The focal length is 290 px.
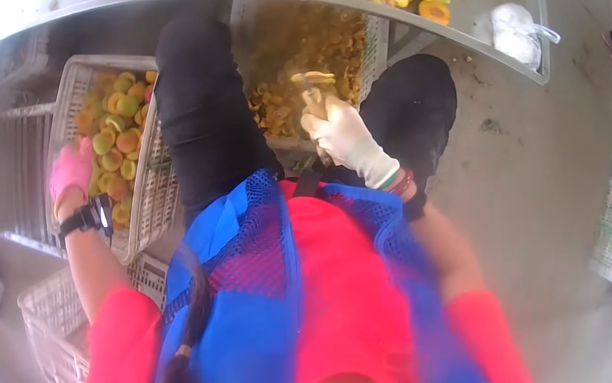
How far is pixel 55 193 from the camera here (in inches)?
13.43

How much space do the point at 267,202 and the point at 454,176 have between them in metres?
0.804

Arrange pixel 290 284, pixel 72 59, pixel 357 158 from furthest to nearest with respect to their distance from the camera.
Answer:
pixel 72 59 → pixel 357 158 → pixel 290 284

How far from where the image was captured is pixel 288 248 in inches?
11.43

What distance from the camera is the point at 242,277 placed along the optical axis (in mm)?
244

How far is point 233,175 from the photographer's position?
446 mm

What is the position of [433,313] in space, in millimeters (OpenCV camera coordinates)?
(123, 112, 242)

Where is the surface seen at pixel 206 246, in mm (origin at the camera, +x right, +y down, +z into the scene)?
(-120, 64, 335)

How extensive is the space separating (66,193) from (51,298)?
0.484 m

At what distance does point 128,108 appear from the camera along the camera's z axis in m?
0.667

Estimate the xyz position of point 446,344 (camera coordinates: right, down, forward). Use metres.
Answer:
(0.122, 0.128, 0.205)

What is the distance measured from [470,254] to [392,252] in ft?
2.933

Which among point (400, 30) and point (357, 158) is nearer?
point (357, 158)

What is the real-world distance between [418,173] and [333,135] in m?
0.202

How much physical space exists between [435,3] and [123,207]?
3.049 ft

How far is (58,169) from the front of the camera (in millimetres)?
351

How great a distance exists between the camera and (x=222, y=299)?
0.220 metres

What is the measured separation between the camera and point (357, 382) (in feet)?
0.547

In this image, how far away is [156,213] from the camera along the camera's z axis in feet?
2.586

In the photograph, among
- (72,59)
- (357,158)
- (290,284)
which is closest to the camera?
(290,284)

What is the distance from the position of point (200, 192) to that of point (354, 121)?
10.44 inches
